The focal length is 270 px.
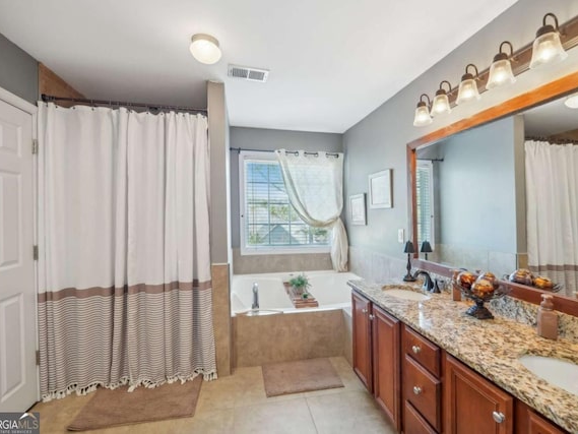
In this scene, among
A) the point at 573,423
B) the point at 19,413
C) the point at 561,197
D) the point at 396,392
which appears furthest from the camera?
the point at 19,413

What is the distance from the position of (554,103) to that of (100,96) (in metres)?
3.47

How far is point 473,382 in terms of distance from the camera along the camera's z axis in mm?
1037

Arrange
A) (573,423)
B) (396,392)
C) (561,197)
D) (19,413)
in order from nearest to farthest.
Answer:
(573,423) < (561,197) < (396,392) < (19,413)

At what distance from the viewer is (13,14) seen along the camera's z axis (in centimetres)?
163

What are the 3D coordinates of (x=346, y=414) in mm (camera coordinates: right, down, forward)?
(406, 1367, 1889)

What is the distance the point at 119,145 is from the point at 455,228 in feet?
8.63

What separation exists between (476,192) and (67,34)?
110 inches

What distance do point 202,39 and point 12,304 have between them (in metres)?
2.15

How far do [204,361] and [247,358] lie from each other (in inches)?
15.6

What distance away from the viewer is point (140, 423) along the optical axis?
1872 millimetres

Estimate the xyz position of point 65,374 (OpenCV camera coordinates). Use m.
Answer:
(-1.71, 1.21, 2.18)

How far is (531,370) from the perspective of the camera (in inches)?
41.1

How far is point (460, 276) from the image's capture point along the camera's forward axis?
1.50 m

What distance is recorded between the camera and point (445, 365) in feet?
3.94

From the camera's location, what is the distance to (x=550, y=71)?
4.16ft

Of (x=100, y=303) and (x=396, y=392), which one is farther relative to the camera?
(x=100, y=303)

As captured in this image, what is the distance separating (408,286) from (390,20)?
70.3 inches

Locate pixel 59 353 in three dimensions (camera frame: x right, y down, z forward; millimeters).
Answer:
(-1729, 1029, 2150)

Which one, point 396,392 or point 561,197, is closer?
point 561,197

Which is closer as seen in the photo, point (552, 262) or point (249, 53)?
point (552, 262)

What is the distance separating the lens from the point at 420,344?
136cm

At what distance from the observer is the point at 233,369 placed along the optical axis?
97.8 inches
